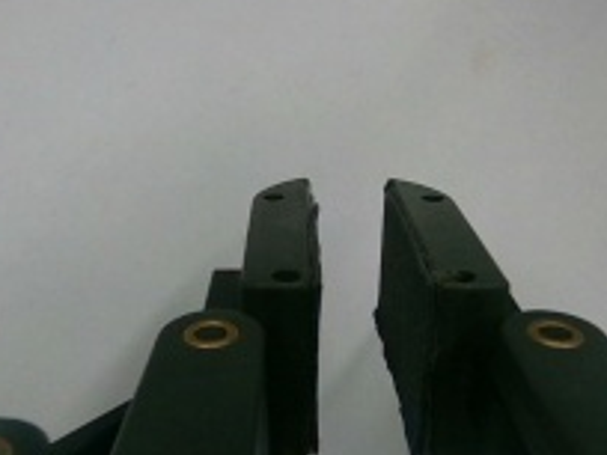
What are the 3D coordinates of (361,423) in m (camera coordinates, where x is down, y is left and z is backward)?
(0.039, -0.011, -0.125)

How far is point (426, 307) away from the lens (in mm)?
83

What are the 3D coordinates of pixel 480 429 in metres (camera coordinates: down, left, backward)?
(0.027, -0.024, -0.084)

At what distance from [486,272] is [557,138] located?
0.091 metres

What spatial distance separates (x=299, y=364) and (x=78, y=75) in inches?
4.41

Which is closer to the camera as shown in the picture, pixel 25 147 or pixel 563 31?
pixel 25 147

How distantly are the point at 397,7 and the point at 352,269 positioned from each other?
8.0cm

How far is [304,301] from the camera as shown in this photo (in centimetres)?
7.9

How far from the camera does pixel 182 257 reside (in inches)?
5.48

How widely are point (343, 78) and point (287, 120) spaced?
2.0 cm

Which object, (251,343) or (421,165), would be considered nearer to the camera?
(251,343)

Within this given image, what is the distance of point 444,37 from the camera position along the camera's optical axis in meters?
0.175

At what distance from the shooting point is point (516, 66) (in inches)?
6.72

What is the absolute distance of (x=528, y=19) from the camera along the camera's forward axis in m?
0.179

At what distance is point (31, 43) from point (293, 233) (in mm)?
110

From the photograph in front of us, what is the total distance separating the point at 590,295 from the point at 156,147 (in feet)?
0.340

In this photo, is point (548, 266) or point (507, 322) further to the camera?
point (548, 266)

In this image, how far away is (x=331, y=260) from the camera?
0.465 ft

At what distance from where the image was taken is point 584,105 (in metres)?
0.166

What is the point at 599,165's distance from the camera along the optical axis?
15.7cm

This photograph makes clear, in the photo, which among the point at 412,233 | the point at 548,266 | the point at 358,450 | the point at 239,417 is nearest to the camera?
the point at 239,417

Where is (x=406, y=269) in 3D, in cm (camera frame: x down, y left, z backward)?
(0.6, -1.5, -9.4)

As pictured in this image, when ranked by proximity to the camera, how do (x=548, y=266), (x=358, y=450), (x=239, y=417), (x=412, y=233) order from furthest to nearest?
(x=548, y=266) > (x=358, y=450) > (x=412, y=233) > (x=239, y=417)
